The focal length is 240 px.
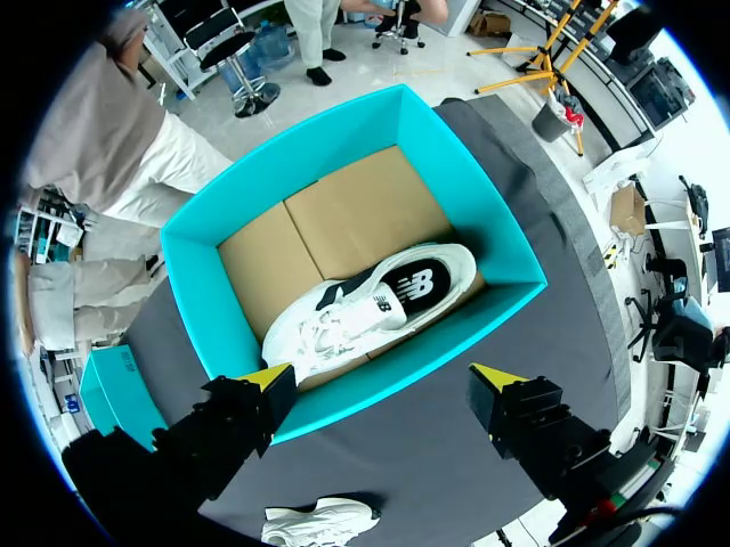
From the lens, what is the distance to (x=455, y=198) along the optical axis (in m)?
0.30

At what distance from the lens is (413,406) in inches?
13.34

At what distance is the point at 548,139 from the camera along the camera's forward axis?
47.55 inches

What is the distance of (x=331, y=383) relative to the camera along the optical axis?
12.63 inches

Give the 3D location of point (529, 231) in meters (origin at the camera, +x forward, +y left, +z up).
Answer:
(0.363, -0.261, 0.086)

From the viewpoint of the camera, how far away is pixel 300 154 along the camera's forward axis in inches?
10.53

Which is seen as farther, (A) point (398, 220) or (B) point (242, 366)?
(A) point (398, 220)

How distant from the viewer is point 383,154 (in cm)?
35.7

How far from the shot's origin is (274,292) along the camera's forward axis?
338 millimetres

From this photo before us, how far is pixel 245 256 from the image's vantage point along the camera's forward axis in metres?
0.34

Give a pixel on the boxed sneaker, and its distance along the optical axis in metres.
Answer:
(365, 309), 0.256 metres

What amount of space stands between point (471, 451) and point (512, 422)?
0.40 metres

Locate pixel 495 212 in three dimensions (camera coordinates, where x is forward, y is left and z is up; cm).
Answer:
(23.8, -12.5, 7.6)

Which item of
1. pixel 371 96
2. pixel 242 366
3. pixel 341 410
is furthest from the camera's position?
pixel 242 366

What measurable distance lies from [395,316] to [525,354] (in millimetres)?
270

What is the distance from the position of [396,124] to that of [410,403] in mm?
429

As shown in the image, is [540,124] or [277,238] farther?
[540,124]

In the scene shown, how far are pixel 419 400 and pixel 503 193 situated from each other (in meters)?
0.38
